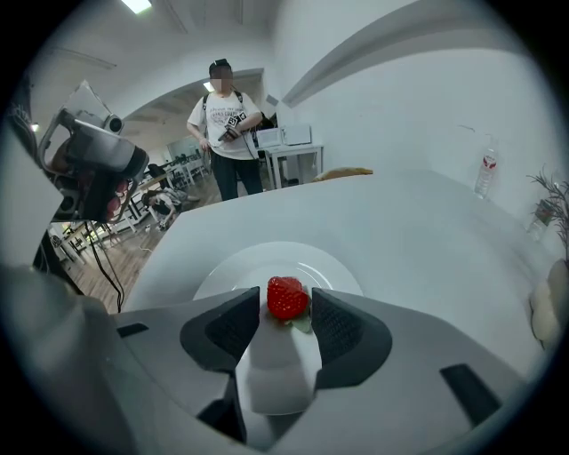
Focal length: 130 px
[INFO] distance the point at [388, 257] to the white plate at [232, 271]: 17.4cm
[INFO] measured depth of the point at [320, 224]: 19.7cm
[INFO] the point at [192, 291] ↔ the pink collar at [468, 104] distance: Pink collar not found
